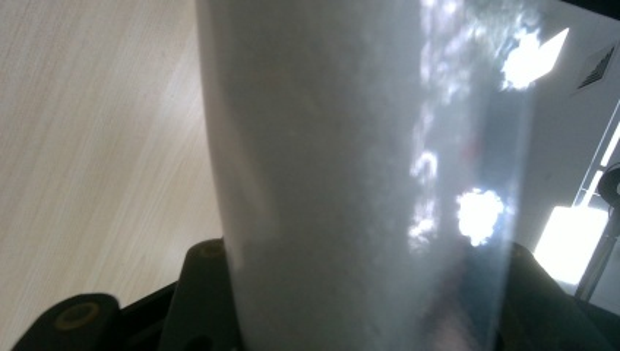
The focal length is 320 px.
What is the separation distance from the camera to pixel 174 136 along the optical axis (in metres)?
0.27

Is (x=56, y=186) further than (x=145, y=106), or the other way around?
(x=145, y=106)

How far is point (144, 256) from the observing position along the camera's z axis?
303 mm

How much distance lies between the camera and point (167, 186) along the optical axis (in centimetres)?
29.3

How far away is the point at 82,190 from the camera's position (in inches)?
7.83

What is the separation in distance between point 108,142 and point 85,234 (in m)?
0.07

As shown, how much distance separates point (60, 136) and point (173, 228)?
186 millimetres

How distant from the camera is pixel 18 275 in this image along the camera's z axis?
0.18 metres

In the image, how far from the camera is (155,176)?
26.8 cm

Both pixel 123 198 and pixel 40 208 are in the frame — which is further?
pixel 123 198

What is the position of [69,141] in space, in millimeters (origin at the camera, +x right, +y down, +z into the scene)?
(-133, -20, 175)

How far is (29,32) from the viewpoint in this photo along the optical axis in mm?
135

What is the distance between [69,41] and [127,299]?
0.809ft

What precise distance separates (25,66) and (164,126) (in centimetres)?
11.4

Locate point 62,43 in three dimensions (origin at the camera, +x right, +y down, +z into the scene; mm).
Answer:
(-117, -64, 150)

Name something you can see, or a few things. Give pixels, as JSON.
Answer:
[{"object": "bag", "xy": [329, 176]}]

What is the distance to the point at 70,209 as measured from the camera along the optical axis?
0.20m
